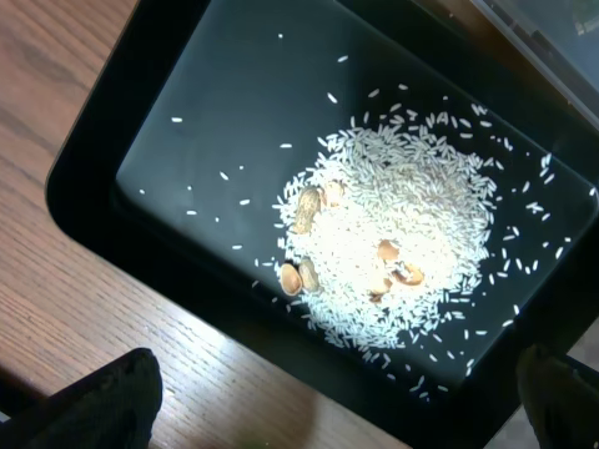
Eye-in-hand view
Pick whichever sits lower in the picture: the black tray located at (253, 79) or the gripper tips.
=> the gripper tips
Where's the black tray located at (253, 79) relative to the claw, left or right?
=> left
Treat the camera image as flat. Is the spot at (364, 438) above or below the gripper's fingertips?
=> below
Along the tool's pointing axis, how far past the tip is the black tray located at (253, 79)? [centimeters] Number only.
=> 16.7
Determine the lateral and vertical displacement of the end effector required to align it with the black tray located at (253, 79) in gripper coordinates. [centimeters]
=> left by 4.5 and up by 4.6
